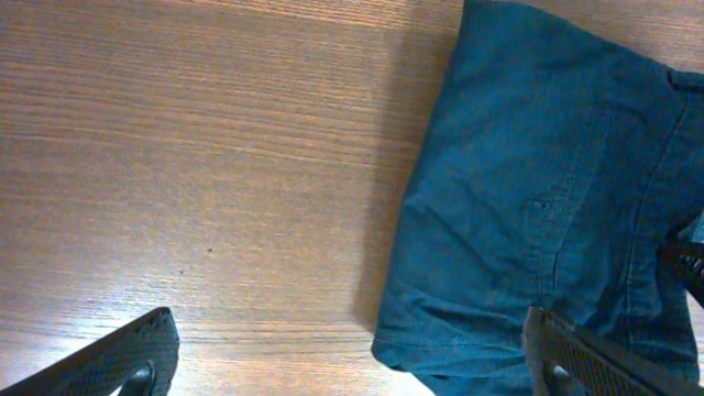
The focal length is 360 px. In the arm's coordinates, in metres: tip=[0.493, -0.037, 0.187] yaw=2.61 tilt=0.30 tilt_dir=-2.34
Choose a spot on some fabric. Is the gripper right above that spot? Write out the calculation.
Fabric: pixel (556, 185)
Spot straight below the gripper: (335, 201)
Offset right in the picture ≈ 0.151 m
Offset up in the picture ≈ 0.020 m
Picture right, in the arm's axes = (cos(yaw), sin(yaw)) = (cos(2.61), sin(2.61)) = (-0.862, 0.507)
Picture up, in the arm's axes = (-sin(yaw), cos(yaw)) = (-0.507, -0.862)
Move = offset right × picture right + offset up × picture up = 0.151 × (-0.862, 0.507) + 0.020 × (-0.507, -0.862) = (-0.140, 0.059) m
Goal = tip + move = (0.493, -0.037) + (-0.140, 0.059) = (0.353, 0.022) m
Distance to move = √((-0.140)² + 0.059²) = 0.152 m
Lined up (within 0.02 m)? 0.152 ≥ 0.02, so no
